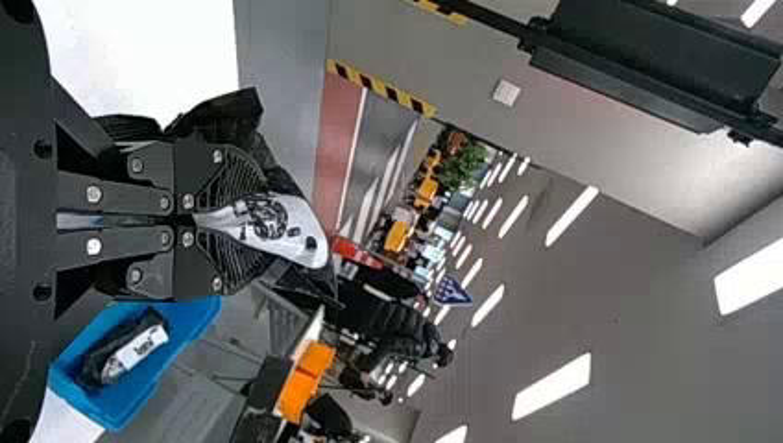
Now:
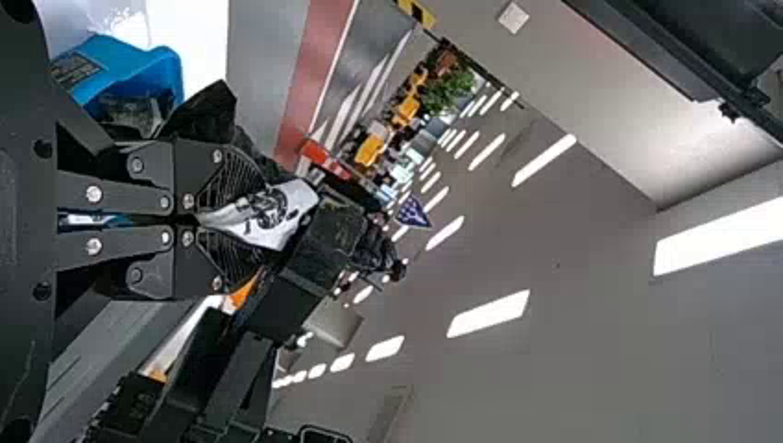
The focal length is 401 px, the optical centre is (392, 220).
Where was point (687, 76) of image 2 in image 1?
[686, 113]
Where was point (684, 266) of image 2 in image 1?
[753, 300]
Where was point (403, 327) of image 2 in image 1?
[464, 416]
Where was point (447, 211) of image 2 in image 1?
[486, 283]
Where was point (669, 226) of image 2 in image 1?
[721, 259]
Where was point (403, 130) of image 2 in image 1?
[427, 210]
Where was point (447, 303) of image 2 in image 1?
[506, 381]
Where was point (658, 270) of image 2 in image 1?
[724, 308]
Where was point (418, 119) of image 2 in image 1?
[439, 197]
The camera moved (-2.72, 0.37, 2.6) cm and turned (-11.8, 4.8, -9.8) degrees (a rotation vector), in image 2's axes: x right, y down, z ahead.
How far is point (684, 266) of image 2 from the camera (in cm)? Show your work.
Same point in image 1: (753, 300)
Lens distortion: small
Without the rotation = (753, 300) rotated by (11.8, -4.8, 9.8) degrees = (676, 266)
Parallax in x = 676 - 684 = -8 px, too small to triangulate
Depth by eye ≈ 209.9 cm
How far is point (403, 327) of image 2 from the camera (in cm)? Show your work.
Same point in image 1: (464, 416)
Lens distortion: small
Without the rotation = (464, 416) rotated by (11.8, -4.8, 9.8) degrees = (401, 327)
Parallax in x = 401 - 403 = -2 px, too small to triangulate
Depth by eye ≈ 495.3 cm
